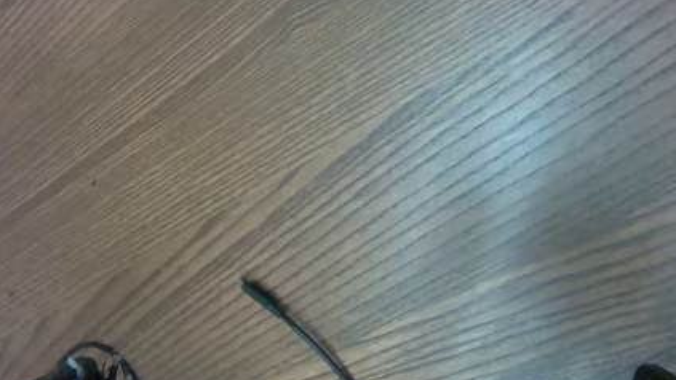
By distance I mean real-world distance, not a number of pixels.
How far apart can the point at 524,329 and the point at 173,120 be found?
280 mm

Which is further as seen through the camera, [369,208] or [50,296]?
[50,296]

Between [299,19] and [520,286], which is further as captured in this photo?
[299,19]

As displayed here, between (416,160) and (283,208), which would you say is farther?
(283,208)

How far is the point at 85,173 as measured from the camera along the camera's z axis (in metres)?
0.42

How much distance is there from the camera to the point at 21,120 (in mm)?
445

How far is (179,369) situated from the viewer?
1.273ft

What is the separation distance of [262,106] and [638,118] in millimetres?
233

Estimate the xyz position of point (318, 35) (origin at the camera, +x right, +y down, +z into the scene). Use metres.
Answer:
(-0.012, -0.101, 0.344)

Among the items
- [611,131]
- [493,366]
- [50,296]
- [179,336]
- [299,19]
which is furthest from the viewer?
[50,296]

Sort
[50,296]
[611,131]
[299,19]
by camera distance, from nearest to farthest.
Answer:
1. [611,131]
2. [299,19]
3. [50,296]

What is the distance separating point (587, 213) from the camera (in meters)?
0.28

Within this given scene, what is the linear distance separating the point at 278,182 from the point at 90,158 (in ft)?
0.54

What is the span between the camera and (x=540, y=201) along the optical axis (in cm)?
29.2

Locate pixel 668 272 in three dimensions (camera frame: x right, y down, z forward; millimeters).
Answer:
(180, 45, 267)

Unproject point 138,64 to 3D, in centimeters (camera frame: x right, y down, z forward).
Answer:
(-14.8, -9.4, 39.9)

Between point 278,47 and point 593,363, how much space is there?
0.28 m

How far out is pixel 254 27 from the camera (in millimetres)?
362

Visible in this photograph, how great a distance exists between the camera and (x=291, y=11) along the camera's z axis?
1.153ft

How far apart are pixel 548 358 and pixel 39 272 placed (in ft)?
1.30

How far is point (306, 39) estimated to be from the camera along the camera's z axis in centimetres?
34.8

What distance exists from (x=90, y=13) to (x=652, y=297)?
0.44 metres

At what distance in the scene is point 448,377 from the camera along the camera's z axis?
0.31 metres
